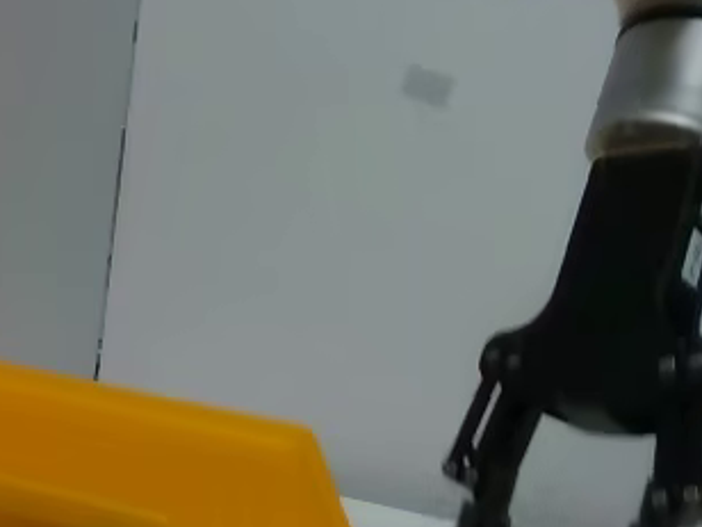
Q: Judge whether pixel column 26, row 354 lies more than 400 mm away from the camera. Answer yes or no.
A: Yes.
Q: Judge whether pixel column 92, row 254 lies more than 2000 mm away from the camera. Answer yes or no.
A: No.
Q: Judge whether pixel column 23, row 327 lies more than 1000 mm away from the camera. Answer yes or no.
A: No.
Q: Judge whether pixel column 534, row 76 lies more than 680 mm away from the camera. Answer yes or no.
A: Yes.
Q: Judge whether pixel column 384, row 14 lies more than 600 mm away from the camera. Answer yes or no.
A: Yes.
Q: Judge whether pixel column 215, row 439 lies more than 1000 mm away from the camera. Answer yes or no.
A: No.
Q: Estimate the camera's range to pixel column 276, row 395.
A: Around 912 mm.
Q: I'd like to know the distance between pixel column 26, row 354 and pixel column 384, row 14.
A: Roughly 307 mm in a straight line.
